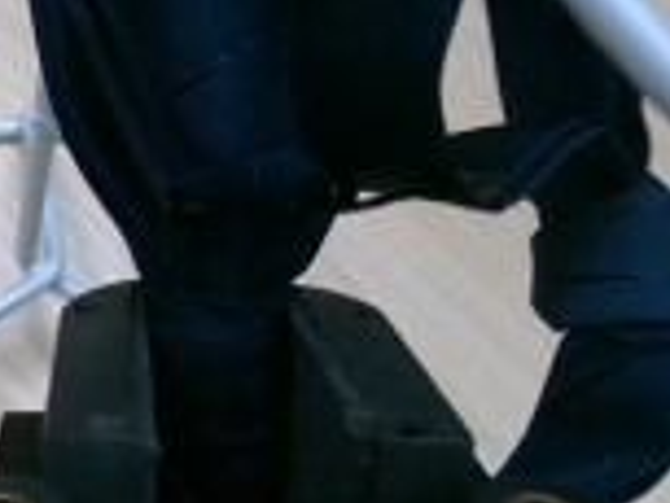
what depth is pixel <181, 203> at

approximately 9.3 centimetres

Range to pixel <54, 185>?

approximately 28.5 centimetres

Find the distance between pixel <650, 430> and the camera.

approximately 10.4 centimetres

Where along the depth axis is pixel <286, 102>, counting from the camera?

approximately 9.7 centimetres

